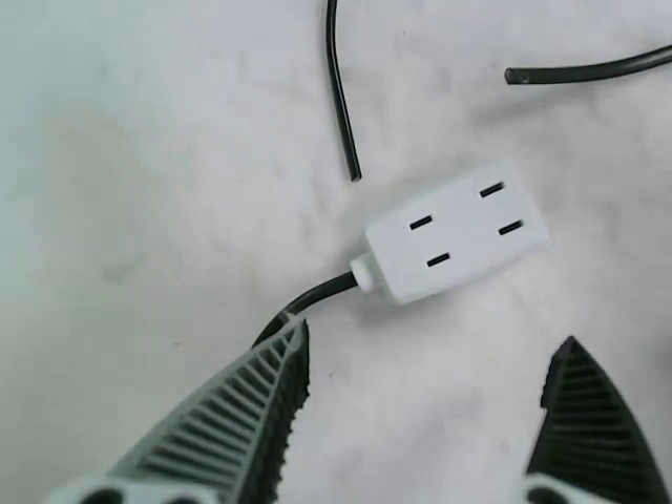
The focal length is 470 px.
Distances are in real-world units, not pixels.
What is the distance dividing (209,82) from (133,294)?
3.12 inches

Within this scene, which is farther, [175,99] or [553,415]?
[175,99]

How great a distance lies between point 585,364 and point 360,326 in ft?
0.229

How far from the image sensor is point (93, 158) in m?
0.173

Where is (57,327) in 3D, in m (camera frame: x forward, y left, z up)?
(0.173, 0.101, -0.027)

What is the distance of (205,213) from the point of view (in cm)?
16.5

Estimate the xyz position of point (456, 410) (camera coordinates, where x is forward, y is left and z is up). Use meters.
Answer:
(0.149, -0.038, -0.049)

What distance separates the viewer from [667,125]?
141mm

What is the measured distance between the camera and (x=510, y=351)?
14.7cm

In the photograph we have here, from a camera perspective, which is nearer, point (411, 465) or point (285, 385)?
point (285, 385)

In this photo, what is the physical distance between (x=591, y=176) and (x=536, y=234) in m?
0.033

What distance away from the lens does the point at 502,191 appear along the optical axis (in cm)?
13.2

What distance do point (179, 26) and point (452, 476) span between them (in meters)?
0.177

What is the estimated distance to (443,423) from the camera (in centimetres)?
15.0

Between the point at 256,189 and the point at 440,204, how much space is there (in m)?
0.064

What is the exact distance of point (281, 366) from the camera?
0.105 m

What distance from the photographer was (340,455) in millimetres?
155

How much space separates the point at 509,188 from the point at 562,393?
58 millimetres

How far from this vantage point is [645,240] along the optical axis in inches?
5.56

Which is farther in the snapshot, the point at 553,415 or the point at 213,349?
the point at 213,349

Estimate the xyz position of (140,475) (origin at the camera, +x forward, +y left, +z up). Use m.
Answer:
(0.076, 0.031, -0.035)
